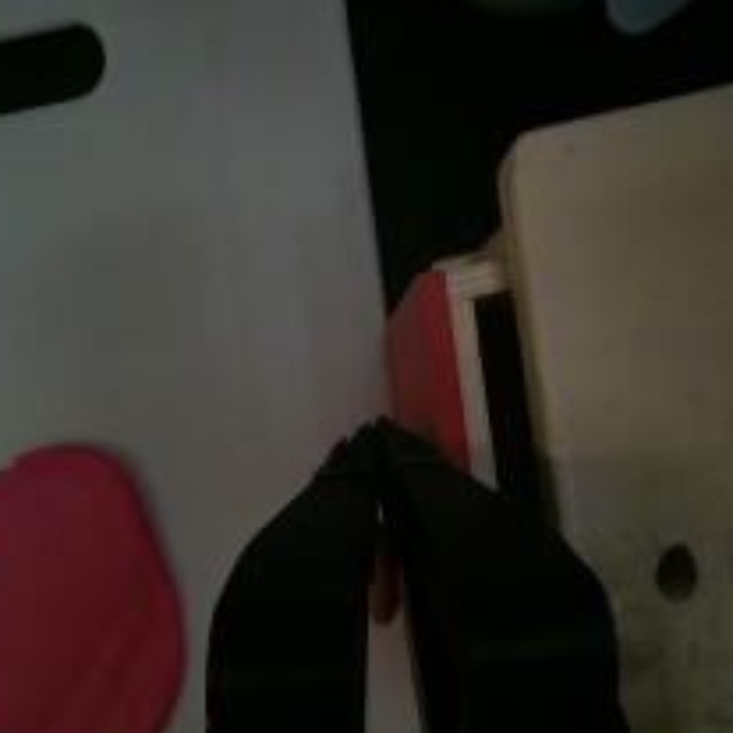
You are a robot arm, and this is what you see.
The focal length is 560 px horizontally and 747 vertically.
Between the spot at pixel (628,338) and the spot at pixel (15,178), which is at greater depth? Return JSON.
Answer: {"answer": "spot at pixel (15,178)"}
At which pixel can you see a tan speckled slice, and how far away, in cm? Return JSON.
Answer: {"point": null, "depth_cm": null}
Tell me the distance between the camera and the spot at pixel (97,387). (in cm) Return JSON.
Answer: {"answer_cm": 19.8}
How far from the camera would you say the wooden box near (653,324) is in cm? Return JSON.
Answer: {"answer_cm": 11.4}
